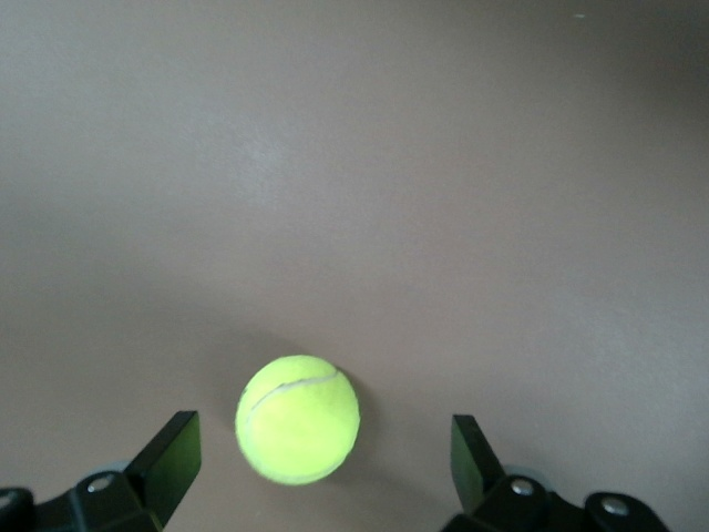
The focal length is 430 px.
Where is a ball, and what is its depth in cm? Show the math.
Pixel: (297, 419)
Opposite edges: (298, 355), (298, 484)
Size in pixels = 484 - 355 = 129 px
Physical size ≈ 6.6 cm
Distance from the camera = focal length * physical size / size in pixels = 430 * 6.6 / 129 = 22.0 cm
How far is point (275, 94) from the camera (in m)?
0.286
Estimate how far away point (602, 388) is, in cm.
26.4
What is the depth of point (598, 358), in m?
0.265
